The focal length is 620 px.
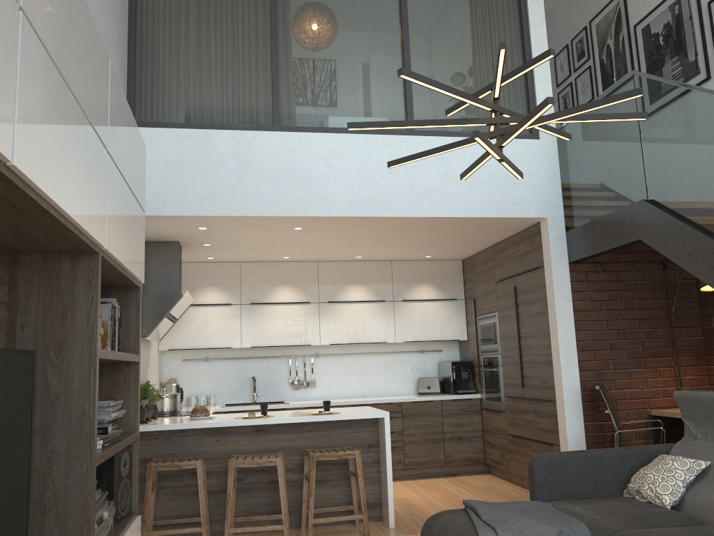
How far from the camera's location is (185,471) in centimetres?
465

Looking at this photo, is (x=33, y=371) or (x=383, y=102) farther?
(x=383, y=102)

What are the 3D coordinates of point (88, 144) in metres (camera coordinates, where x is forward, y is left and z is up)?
(2.11, 0.92, 0.42)

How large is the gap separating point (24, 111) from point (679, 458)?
11.7 ft

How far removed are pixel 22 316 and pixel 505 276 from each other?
15.5ft

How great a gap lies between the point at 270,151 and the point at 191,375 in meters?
3.07

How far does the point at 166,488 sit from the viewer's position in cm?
461

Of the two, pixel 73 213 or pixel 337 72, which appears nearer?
pixel 73 213

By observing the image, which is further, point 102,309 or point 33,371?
point 102,309

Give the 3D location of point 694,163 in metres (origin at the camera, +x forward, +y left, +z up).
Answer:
(3.86, -2.11, 0.65)

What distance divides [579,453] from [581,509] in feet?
1.43

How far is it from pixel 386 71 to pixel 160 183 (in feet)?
6.96

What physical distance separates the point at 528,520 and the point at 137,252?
2316 mm

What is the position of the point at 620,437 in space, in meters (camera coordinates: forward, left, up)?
(4.59, -1.96, -1.25)

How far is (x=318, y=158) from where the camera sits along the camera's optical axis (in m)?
5.01

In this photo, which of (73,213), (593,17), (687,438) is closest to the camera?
(73,213)

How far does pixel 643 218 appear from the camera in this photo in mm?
4292

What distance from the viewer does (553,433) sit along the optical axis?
524 centimetres

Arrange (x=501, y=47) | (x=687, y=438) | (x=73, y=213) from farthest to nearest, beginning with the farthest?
(x=687, y=438), (x=501, y=47), (x=73, y=213)

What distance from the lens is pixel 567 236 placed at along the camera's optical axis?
17.4 feet

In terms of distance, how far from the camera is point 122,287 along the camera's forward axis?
3.27 metres

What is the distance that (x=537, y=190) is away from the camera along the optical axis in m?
5.33

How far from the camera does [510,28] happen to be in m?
5.60
